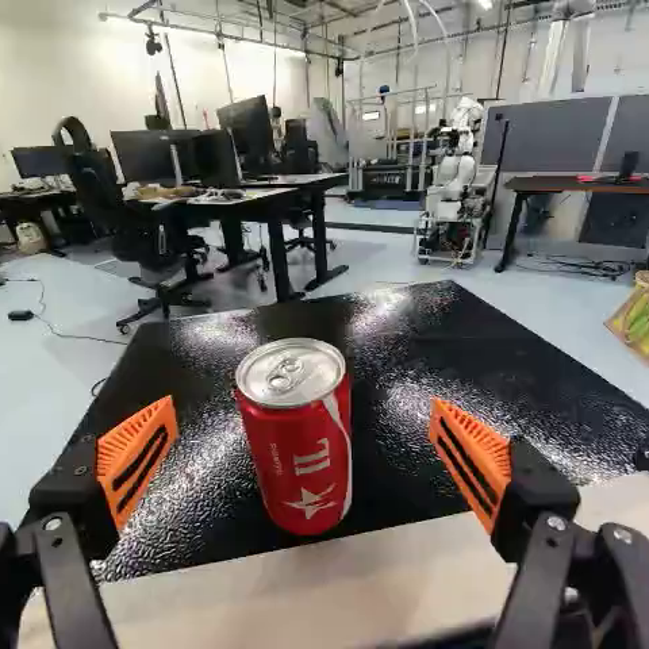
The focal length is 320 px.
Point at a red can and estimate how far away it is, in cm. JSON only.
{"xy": [296, 448], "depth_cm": 15.3}
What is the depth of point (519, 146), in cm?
264.3
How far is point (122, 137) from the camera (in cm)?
230.2
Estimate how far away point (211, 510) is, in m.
0.221
